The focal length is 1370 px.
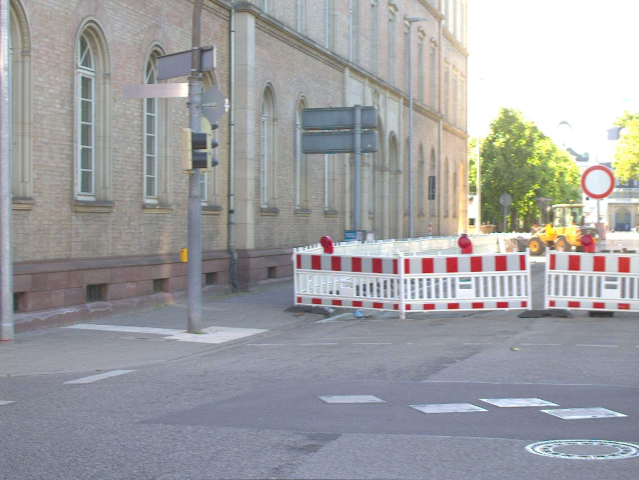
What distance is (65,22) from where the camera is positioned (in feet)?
64.9

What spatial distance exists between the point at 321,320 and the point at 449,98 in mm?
35159

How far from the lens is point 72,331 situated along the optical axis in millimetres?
18717

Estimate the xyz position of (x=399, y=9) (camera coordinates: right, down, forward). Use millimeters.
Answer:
(2649, -7551, 45248)

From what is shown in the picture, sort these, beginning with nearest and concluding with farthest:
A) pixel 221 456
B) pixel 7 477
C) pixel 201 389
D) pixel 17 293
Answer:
1. pixel 7 477
2. pixel 221 456
3. pixel 201 389
4. pixel 17 293

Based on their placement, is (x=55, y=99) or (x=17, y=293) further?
(x=55, y=99)

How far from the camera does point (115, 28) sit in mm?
21615

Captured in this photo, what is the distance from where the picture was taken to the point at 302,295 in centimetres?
2763

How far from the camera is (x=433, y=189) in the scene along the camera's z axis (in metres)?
53.3

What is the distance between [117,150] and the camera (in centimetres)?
2189

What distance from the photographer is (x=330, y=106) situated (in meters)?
35.3

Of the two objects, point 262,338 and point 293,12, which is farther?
point 293,12

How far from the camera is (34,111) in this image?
18908mm

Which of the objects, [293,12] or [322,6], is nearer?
[293,12]

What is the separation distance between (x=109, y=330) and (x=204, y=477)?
1128 cm

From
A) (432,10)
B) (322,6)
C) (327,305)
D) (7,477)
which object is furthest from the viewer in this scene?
(432,10)

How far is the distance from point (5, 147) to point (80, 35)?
2.60 m

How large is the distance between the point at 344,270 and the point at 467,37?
138ft

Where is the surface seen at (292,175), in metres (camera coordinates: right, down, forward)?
(-0.62, -1.49, 31.57)

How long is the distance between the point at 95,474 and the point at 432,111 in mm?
45086

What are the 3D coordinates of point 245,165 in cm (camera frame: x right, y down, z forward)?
(-154, -155, 2848)

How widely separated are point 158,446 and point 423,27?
4231 cm

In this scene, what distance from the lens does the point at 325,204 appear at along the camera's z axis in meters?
34.7
